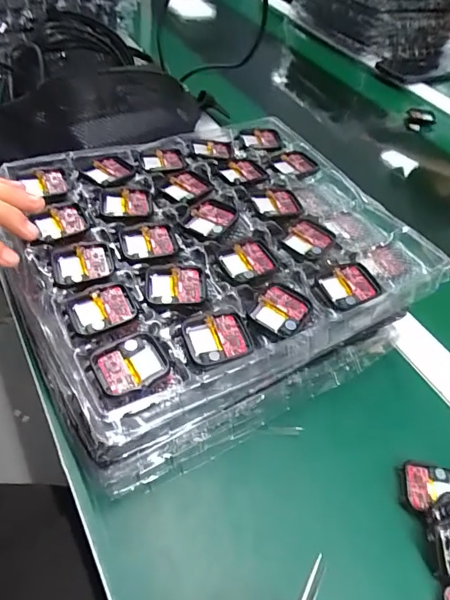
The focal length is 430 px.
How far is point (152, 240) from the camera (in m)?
0.324
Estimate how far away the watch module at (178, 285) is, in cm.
30.2
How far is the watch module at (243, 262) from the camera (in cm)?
32.3
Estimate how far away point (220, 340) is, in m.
0.275
